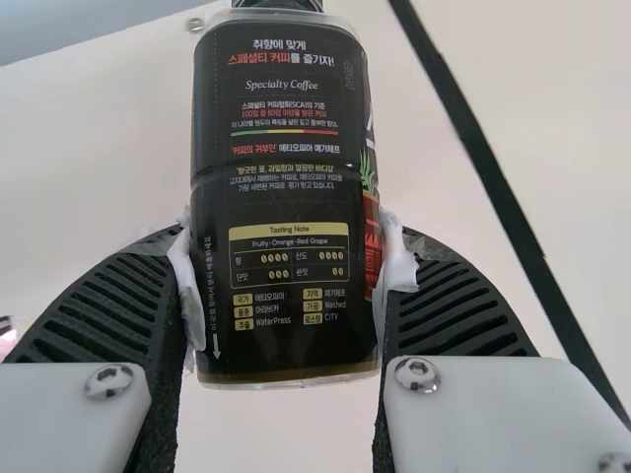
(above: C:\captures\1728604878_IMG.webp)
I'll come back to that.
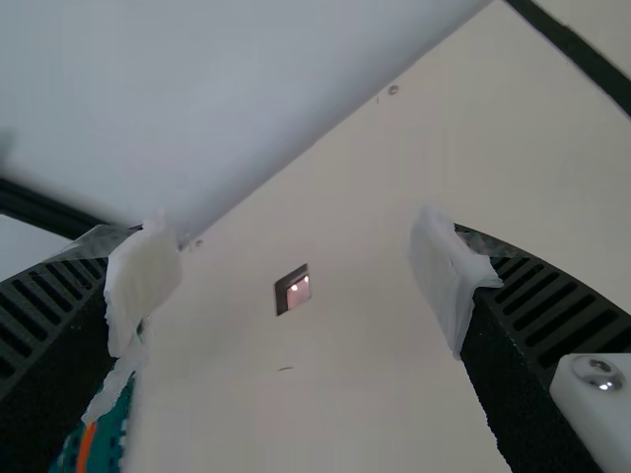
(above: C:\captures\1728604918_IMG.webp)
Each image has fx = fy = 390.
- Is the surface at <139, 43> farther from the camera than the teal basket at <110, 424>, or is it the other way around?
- The teal basket at <110, 424>
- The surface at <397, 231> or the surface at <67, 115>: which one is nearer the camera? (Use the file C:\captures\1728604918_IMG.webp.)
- The surface at <397, 231>
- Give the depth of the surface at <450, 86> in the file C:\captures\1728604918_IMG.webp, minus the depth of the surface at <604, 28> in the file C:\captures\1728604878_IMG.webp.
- 0.128 m
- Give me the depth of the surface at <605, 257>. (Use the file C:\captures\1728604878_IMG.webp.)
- 0.287 m
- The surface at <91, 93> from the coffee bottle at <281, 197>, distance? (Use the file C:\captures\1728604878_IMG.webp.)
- 0.292 m
